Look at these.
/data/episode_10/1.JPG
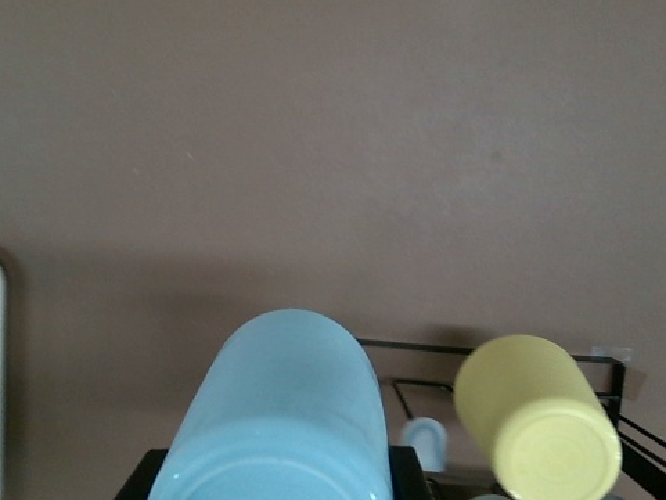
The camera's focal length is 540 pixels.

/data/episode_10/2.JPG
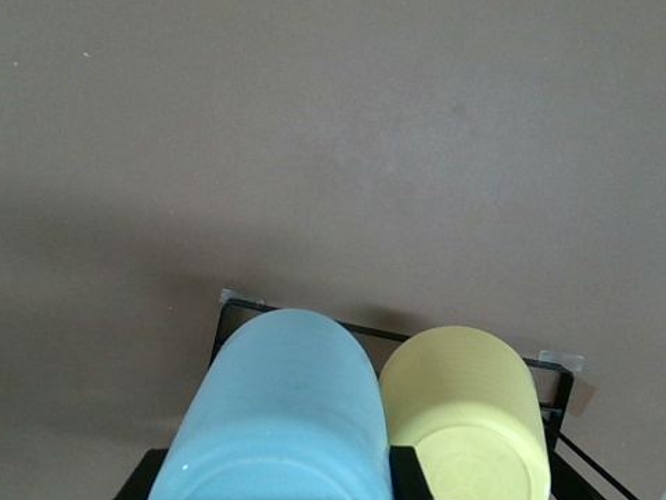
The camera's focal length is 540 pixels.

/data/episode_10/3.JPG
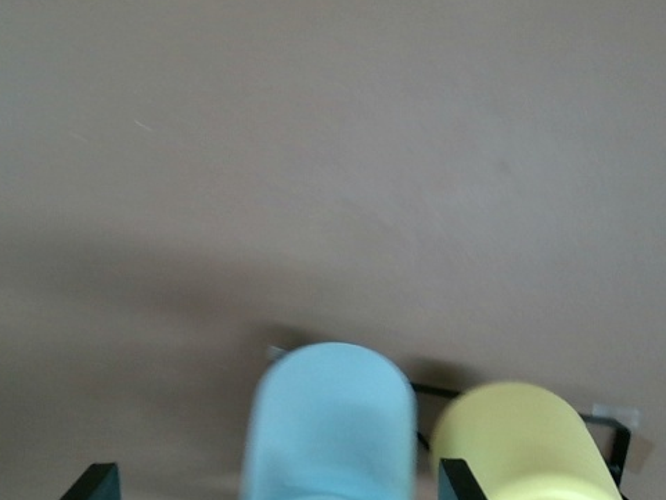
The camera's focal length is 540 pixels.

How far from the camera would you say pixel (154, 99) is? around 32.2 centimetres
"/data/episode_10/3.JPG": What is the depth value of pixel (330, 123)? around 32.8 centimetres
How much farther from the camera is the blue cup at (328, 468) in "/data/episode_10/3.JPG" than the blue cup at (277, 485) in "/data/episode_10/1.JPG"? 8.2 centimetres
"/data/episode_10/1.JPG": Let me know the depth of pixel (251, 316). around 39.1 centimetres
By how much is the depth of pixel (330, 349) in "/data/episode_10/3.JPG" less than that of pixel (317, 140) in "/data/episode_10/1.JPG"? 13.7 centimetres
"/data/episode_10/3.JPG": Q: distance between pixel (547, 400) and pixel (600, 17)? around 23.4 centimetres
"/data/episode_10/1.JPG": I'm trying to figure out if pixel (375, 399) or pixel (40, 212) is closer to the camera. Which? pixel (375, 399)
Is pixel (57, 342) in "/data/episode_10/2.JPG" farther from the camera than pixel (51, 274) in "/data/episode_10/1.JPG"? nope
